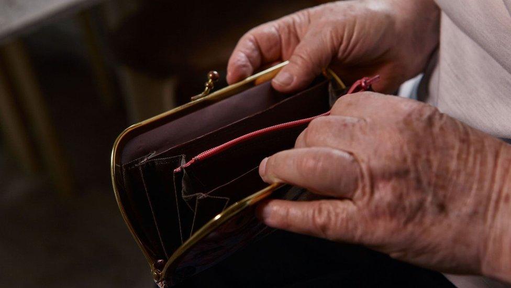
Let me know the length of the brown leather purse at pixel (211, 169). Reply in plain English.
The real-world length of the brown leather purse at pixel (211, 169) comes to approximately 17.2 cm.
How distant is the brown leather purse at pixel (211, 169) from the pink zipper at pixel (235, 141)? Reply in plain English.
Measured point to point, the pink zipper at pixel (235, 141) and the brown leather purse at pixel (211, 169) are 2.4 cm apart.
